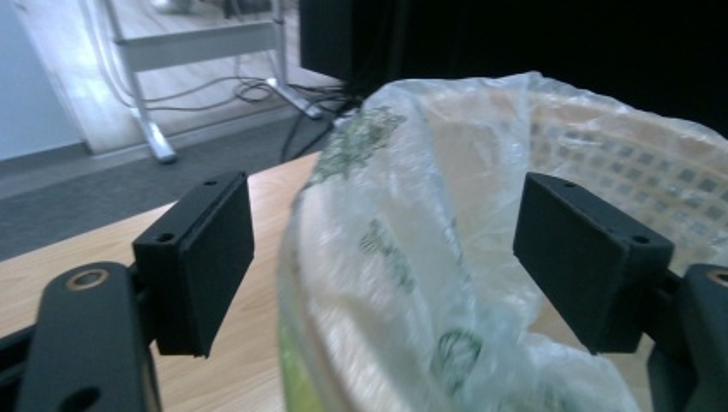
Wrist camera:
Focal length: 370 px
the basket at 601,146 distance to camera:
0.249 m
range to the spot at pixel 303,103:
2.034 m
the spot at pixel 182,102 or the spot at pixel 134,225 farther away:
The spot at pixel 182,102
